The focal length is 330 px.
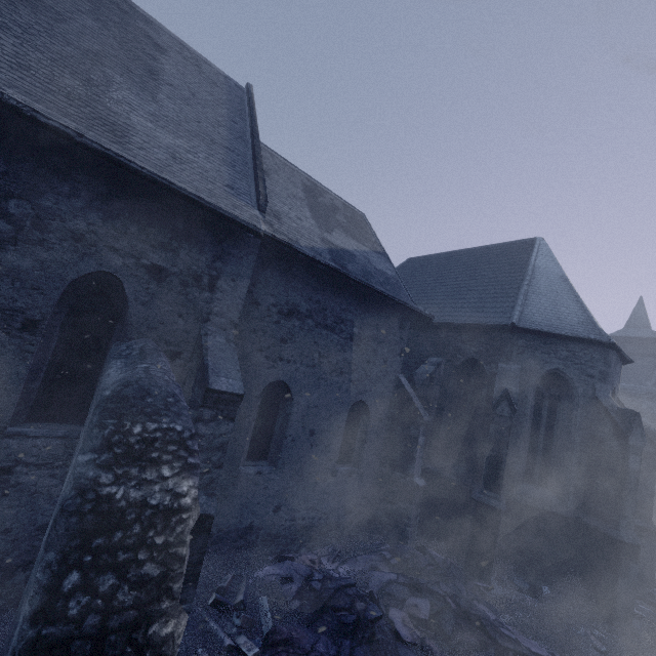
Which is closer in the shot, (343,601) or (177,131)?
(343,601)

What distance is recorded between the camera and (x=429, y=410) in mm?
11844

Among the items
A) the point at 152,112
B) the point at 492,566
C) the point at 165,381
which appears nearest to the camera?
the point at 165,381

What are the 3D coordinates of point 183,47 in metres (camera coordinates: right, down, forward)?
(-4.28, -8.33, 9.74)

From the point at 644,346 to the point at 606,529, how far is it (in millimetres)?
33071

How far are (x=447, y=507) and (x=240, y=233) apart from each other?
10015 millimetres

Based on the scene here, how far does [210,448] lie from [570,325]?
1124 cm

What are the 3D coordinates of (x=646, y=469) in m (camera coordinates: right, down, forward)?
(10.49, 4.68, 10.81)

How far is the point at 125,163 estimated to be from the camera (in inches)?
205

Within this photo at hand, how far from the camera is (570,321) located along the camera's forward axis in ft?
35.2

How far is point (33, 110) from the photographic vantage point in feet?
14.7

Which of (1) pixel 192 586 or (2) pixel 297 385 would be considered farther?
(2) pixel 297 385

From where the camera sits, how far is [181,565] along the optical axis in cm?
242

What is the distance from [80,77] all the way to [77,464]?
6926 mm

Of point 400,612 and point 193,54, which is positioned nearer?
point 400,612

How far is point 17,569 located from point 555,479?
12541 mm

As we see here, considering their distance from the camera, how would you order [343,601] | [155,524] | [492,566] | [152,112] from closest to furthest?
[155,524]
[343,601]
[152,112]
[492,566]

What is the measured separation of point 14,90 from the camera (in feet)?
15.1

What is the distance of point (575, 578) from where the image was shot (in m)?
8.83

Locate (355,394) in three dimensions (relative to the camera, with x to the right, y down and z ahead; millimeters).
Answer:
(787, 1915, 9500)

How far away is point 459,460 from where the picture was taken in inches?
440

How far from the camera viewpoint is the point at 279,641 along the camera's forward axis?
5.08 m

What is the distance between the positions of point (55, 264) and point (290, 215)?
5416mm
